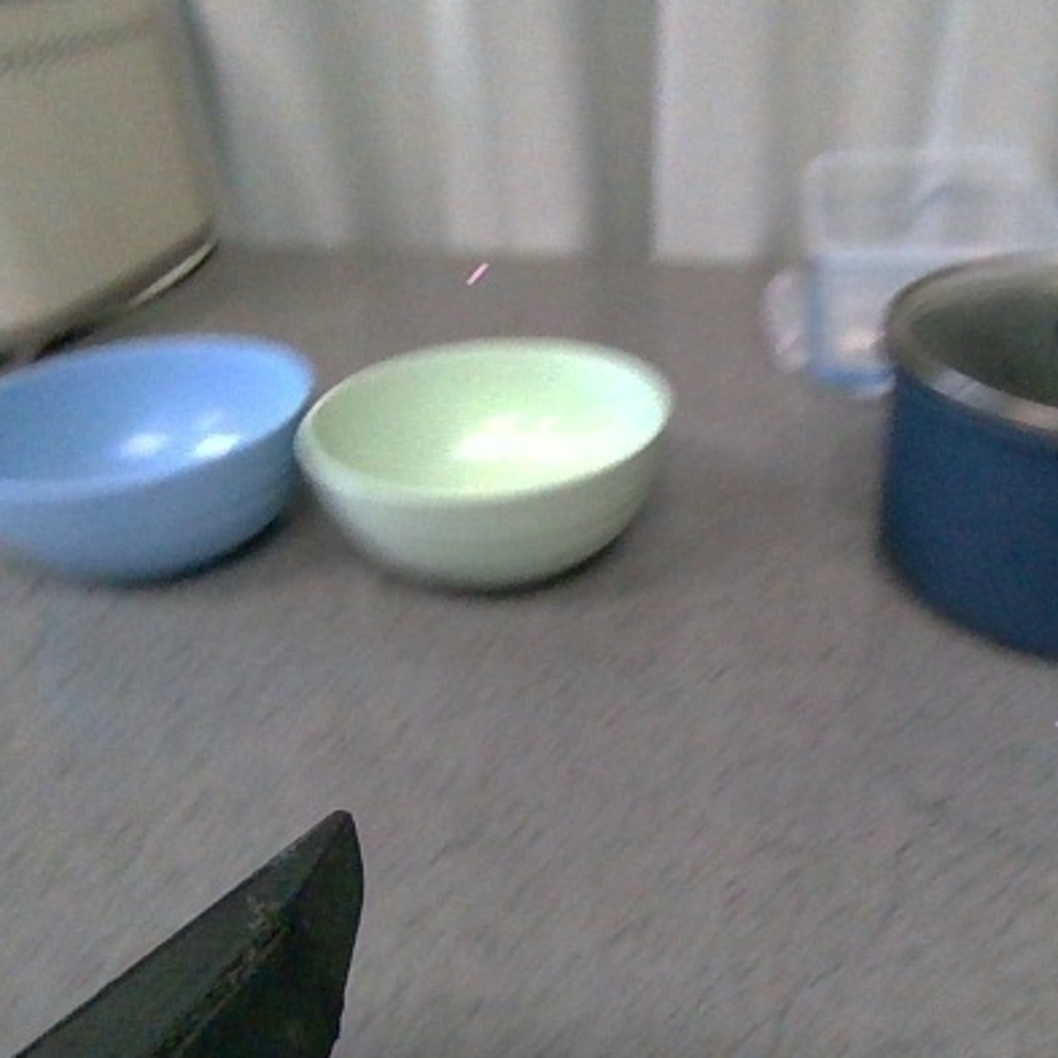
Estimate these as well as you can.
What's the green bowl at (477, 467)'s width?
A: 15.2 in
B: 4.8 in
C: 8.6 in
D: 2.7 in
B

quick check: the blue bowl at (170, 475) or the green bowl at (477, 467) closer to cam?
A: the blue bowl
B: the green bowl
A

